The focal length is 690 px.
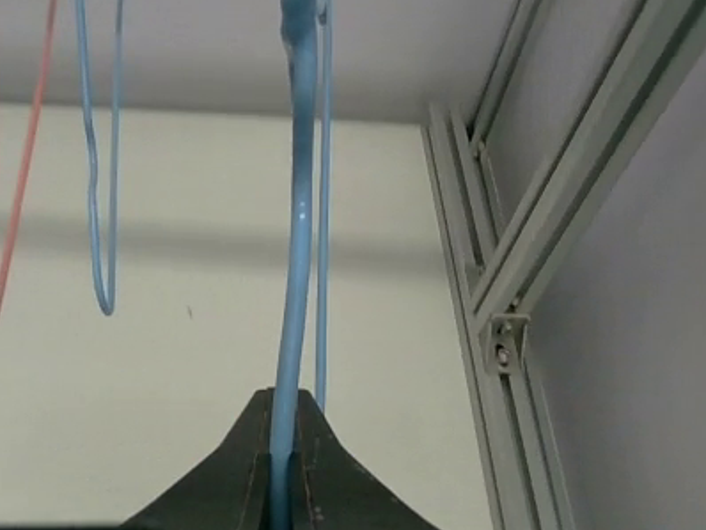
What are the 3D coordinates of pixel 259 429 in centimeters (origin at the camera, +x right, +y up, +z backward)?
(-1.6, -2.8, -11.3)

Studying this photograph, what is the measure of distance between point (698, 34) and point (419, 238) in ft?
1.278

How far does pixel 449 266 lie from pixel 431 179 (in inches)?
4.96

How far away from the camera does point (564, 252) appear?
1.822 ft

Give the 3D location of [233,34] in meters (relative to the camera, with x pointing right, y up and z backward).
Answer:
(-0.136, 0.258, -0.789)

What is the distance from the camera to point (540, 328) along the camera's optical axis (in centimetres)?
69.4

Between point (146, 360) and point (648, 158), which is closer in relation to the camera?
point (648, 158)

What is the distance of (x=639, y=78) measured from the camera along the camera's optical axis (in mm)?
430

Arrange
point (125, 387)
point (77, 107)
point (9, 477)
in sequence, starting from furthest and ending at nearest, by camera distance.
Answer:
1. point (77, 107)
2. point (125, 387)
3. point (9, 477)

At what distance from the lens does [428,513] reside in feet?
1.886

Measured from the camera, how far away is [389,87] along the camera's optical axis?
86.5cm

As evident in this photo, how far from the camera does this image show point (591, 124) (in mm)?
463

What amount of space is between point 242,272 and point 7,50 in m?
0.389

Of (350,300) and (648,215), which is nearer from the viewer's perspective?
(648,215)

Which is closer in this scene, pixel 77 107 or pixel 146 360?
pixel 146 360

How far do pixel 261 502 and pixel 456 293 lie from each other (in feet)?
2.107

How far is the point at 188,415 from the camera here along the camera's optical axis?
1.943ft

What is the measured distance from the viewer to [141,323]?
2.107 feet

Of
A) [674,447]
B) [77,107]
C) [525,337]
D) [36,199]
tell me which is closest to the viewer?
[674,447]

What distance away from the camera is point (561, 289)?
2.172 feet

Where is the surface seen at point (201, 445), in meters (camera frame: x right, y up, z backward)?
(-0.131, -0.156, -0.578)

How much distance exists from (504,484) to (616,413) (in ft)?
0.347

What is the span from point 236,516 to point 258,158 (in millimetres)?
747
